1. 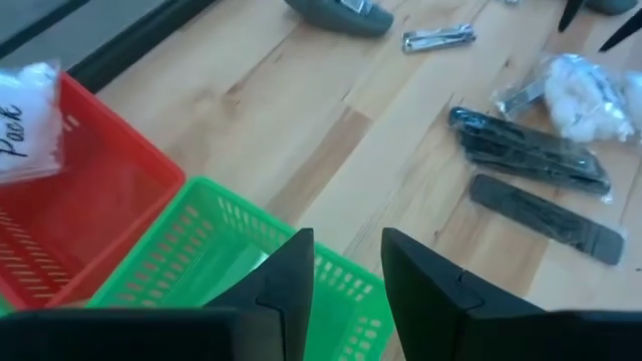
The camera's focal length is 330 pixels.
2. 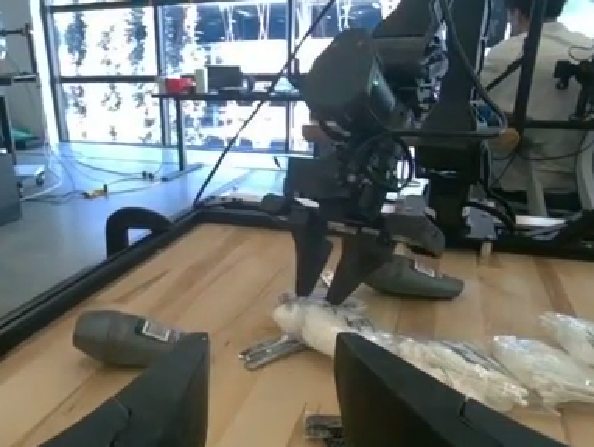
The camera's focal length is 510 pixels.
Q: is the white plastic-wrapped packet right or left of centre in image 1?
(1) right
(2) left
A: 2
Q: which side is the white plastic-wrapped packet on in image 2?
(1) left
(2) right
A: 2
